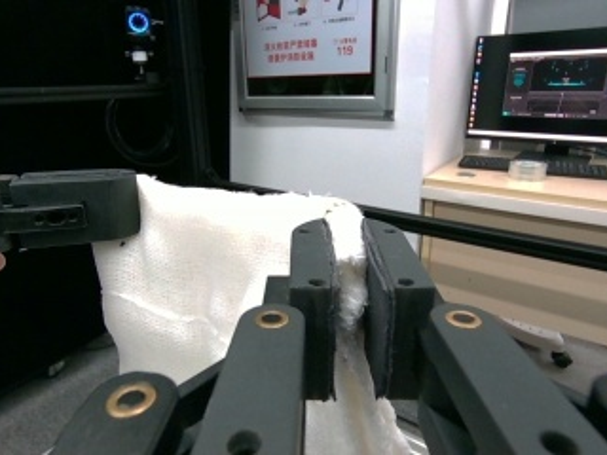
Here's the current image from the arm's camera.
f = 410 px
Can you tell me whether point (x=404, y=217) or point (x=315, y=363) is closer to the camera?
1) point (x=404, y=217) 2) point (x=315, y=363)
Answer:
2
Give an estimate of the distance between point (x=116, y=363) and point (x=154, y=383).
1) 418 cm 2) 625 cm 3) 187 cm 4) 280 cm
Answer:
3
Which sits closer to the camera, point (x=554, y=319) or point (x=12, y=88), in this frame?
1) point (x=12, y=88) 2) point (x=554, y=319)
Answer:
1
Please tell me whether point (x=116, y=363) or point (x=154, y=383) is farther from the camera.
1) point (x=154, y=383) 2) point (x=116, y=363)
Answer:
2
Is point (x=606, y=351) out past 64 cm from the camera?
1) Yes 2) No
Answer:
1
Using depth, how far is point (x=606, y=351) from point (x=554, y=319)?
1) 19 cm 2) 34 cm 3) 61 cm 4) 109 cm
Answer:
3
